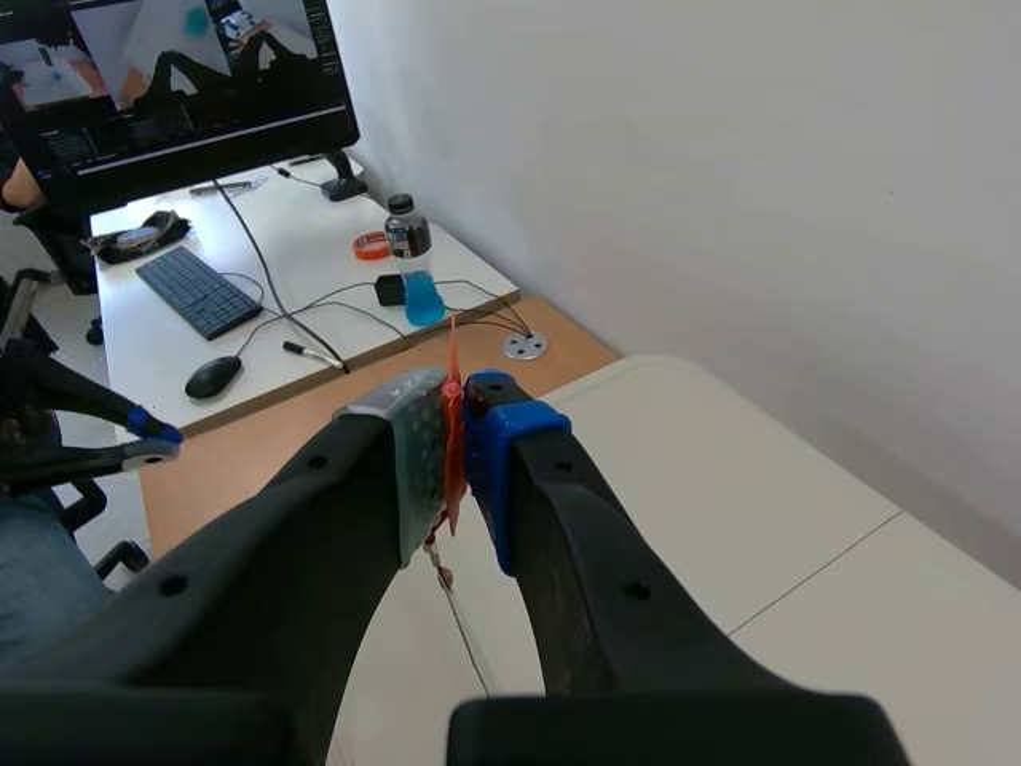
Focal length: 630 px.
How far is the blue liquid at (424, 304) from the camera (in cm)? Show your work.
True span ≈ 9.5 cm
Edge pixels: (423, 271), (425, 326)
Span in the image = √((425 − 423)² + (326 − 271)²) = 55 px
Depth = focal length × true span / span in the image = 630 × 9.5 / 55 = 108.8 cm
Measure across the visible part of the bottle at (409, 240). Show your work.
True span ≈ 23.1 cm
Edge pixels: (399, 194), (428, 325)
Span in the image = √((428 − 399)² + (325 − 194)²) = 134 px
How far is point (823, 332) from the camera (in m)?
0.62
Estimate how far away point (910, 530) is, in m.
0.44
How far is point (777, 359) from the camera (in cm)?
69.7
